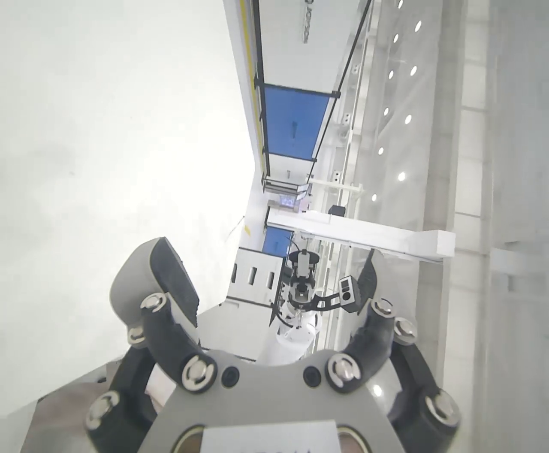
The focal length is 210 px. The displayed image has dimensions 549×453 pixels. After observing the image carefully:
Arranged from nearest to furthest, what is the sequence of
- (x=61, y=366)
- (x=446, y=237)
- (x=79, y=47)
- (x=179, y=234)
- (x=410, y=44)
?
(x=79, y=47)
(x=61, y=366)
(x=179, y=234)
(x=446, y=237)
(x=410, y=44)

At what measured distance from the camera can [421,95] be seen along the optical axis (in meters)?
4.132

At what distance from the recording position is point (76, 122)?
0.508ft

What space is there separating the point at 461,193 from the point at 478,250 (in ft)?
3.249

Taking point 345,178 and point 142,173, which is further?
point 345,178

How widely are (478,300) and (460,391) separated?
4.510 ft

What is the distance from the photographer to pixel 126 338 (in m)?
0.268

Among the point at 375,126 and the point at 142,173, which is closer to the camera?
the point at 142,173

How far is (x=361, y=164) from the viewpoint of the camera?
5.618 metres

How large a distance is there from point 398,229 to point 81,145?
4.537 metres

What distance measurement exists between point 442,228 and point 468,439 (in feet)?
10.966

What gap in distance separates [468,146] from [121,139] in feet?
16.098

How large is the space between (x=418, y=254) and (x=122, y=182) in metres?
4.458

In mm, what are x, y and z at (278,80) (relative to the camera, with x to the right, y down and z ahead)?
(75, -1804, 2168)

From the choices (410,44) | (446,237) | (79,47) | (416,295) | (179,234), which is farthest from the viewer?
(410,44)

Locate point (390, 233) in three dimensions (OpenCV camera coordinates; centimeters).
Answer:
(237.3, -13.2, 384.6)

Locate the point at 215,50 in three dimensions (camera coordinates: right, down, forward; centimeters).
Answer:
(-9.9, -33.0, 33.2)

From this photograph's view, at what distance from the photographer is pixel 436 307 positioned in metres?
3.361

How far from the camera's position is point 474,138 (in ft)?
10.608

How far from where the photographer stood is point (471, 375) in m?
2.700

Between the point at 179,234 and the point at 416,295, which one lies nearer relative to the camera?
the point at 179,234

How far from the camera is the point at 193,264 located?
44.6 cm

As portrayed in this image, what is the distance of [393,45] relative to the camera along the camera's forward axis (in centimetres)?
513.5
